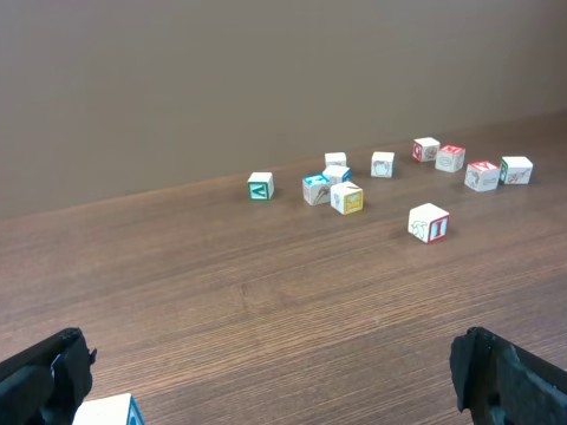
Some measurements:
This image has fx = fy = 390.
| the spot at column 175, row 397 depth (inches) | 11.0 |
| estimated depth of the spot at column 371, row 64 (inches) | 24.1 |
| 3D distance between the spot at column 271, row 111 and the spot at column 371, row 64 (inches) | 7.0 |
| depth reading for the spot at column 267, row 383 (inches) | 11.2 |
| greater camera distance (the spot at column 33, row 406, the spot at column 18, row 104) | spot at column 18, row 104 |
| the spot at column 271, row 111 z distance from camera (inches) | 23.6 |
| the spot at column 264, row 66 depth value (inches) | 22.3 |
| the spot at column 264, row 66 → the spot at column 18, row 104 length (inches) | 13.3 |
